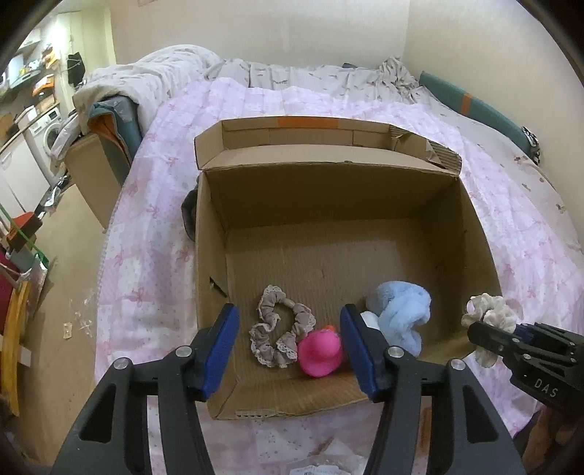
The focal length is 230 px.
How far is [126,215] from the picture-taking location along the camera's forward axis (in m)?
0.297

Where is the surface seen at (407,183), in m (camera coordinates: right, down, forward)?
(0.130, -0.071, 0.216)

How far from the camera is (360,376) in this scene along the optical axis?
0.077 meters

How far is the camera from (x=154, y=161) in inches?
13.24

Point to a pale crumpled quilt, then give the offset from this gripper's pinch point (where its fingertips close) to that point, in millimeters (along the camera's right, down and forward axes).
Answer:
[146,80], offset (-329, -423, 197)

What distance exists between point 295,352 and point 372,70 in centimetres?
164.6

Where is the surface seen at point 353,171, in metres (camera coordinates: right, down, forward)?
(0.059, -0.071, 0.193)

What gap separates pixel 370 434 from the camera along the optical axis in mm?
155

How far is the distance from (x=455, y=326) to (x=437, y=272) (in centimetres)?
8.1

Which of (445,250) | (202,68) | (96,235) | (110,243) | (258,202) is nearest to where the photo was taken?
(258,202)

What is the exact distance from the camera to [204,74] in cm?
63.2

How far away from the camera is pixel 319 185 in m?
0.208

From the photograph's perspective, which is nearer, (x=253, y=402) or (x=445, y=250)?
(x=253, y=402)

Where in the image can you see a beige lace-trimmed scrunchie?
[279,334]

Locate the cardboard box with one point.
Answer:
(210, 233)

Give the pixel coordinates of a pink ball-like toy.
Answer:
(319, 351)

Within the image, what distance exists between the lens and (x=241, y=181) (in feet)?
0.608

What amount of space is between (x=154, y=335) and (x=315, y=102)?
2.404 feet

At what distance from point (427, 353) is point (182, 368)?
0.229 m

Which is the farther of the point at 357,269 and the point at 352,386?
the point at 357,269

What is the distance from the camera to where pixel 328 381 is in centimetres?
17.4
